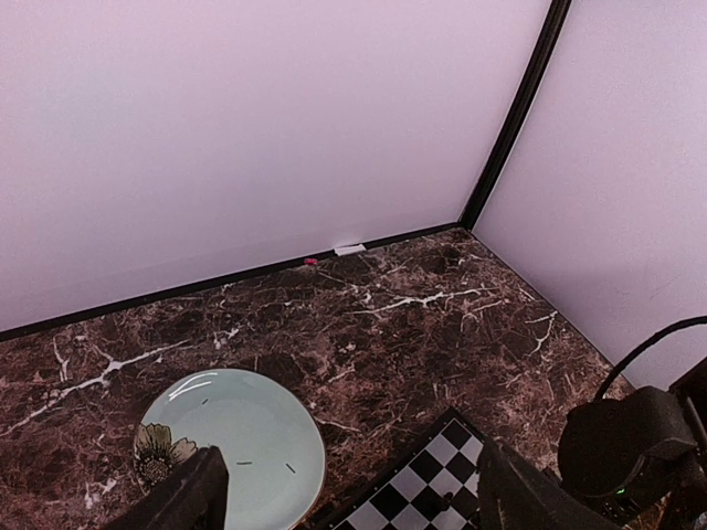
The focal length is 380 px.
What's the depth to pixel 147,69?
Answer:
~32.2 centimeters.
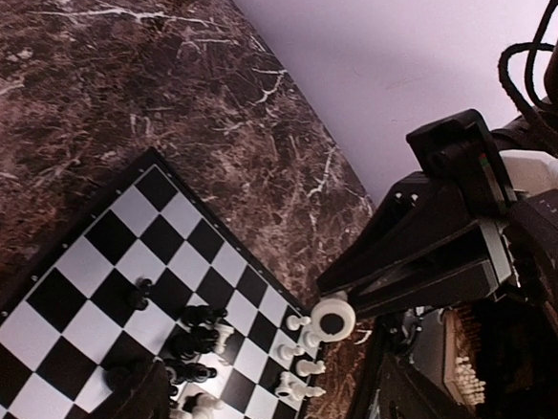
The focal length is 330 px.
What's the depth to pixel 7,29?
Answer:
~19.8 centimeters.
